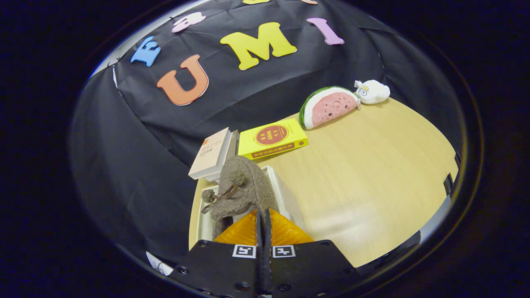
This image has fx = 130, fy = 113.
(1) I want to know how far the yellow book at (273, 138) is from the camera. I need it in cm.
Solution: 51.2 cm
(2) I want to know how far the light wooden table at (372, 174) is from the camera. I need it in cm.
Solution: 28.6 cm
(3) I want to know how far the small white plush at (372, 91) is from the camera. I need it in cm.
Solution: 42.4 cm
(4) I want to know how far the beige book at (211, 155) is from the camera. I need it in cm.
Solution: 50.8 cm
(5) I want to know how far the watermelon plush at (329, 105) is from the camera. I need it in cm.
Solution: 47.3 cm
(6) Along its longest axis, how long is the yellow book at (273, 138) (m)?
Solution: 0.267 m
